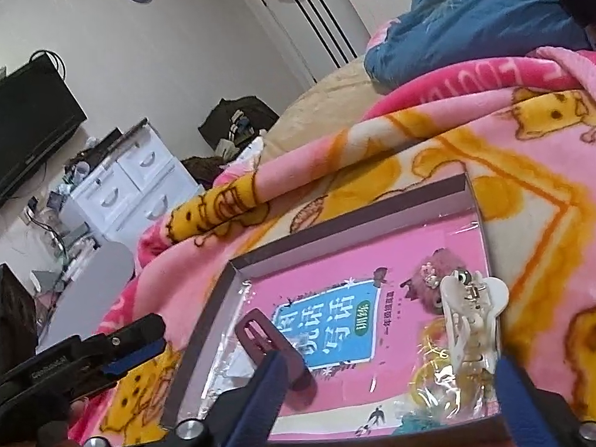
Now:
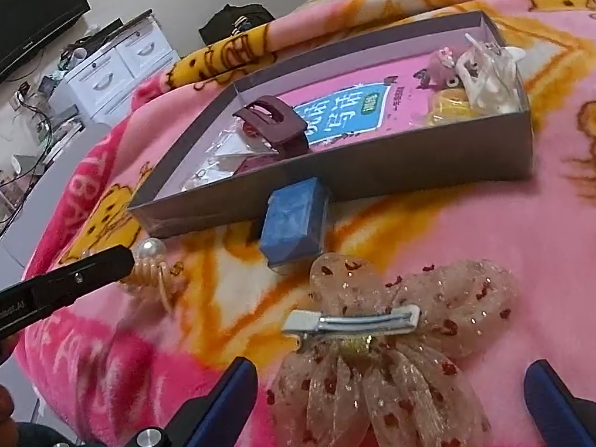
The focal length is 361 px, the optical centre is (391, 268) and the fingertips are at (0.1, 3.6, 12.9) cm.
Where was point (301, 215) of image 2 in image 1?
out of view
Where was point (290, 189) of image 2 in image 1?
out of view
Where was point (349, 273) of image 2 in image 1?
out of view
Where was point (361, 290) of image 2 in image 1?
out of view
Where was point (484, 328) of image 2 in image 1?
out of view
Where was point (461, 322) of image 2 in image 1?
out of view
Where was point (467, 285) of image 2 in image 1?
out of view
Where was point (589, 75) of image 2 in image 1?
[582, 263]
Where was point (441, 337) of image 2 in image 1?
out of view
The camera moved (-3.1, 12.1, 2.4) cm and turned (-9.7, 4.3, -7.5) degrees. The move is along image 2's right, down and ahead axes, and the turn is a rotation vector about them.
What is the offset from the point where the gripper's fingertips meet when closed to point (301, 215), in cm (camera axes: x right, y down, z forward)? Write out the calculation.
Same point in image 1: out of view, so can't triangulate
Depth by eye ≈ 17.0 cm
Right of the camera ≈ -4.4 cm
Down from the camera ≈ -2.6 cm
From the fingertips = (right, down, depth) - fingertips = (-4.4, -2.6, 17.0) - (0.1, 3.6, 12.9) = (-4.5, -6.2, 4.1) cm
Is that point where the fingertips would close? no
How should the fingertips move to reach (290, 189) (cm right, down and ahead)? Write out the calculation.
Same point in image 1: out of view, so can't triangulate
Depth by eye ≈ 18.3 cm
Right of the camera ≈ -5.4 cm
Down from the camera ≈ -4.2 cm
From the fingertips = (right, down, depth) - fingertips = (-5.4, -4.2, 18.3) - (0.1, 3.6, 12.9) = (-5.5, -7.8, 5.4) cm
Is that point where the fingertips would close? no
